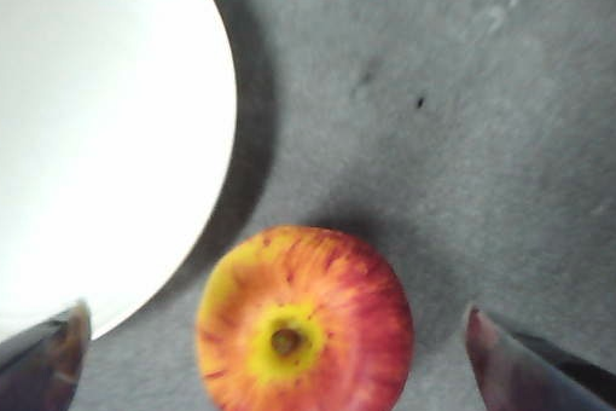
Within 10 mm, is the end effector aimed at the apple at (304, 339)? no
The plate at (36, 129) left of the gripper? yes
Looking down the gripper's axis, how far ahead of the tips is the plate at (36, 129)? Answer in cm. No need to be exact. 13 cm
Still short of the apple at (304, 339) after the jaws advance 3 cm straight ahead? no
